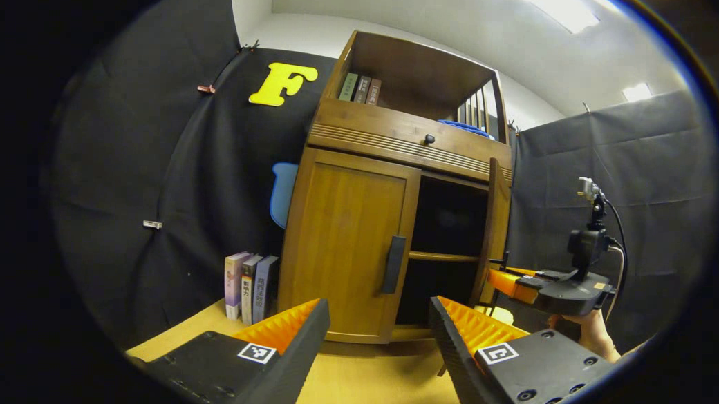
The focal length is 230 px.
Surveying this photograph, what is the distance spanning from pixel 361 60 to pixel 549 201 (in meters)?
1.279

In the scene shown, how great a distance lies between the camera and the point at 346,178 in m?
0.490

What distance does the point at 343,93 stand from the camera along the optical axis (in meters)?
0.746

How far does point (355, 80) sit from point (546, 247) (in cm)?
133.1

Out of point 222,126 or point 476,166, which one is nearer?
point 476,166

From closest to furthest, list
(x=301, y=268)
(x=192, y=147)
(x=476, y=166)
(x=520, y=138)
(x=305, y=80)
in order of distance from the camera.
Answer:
(x=301, y=268) < (x=476, y=166) < (x=192, y=147) < (x=305, y=80) < (x=520, y=138)

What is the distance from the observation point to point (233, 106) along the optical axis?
0.842 m

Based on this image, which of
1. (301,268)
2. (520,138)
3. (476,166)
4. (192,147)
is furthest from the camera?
(520,138)

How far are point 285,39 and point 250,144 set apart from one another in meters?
0.916

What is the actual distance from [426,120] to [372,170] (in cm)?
21.8

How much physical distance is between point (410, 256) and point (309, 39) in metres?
1.554

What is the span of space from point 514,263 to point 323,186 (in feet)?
3.968

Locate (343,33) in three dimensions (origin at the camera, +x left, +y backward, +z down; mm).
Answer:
(149, -1153, -1374)

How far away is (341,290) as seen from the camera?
1.561ft

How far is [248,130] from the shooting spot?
868 mm

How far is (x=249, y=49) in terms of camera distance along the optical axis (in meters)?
0.871

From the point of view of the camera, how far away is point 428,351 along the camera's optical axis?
1.798 ft

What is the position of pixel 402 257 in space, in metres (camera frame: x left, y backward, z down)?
(-0.091, -0.462, 0.138)

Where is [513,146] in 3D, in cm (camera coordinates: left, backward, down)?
(-104.6, -120.5, -42.6)

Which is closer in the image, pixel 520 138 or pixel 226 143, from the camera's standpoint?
pixel 226 143

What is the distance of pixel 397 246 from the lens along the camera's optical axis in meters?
0.463

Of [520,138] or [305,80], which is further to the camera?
[520,138]

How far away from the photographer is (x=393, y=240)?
1.519 feet
